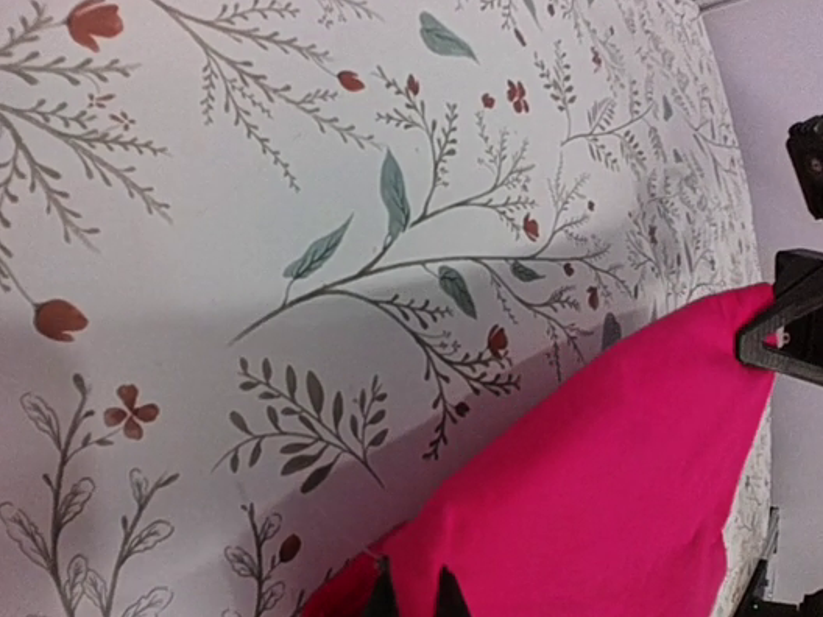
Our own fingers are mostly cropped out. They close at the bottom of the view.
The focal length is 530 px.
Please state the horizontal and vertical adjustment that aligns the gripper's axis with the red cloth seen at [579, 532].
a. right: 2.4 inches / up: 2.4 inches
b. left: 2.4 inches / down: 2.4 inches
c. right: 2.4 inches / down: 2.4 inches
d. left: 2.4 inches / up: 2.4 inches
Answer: c
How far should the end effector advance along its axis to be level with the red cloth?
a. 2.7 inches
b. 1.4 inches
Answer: a
